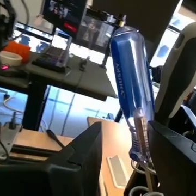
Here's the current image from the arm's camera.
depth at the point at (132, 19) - 310 cm
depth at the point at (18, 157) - 58 cm
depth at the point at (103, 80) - 104 cm
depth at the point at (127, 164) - 78 cm
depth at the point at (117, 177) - 67 cm
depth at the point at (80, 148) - 7 cm
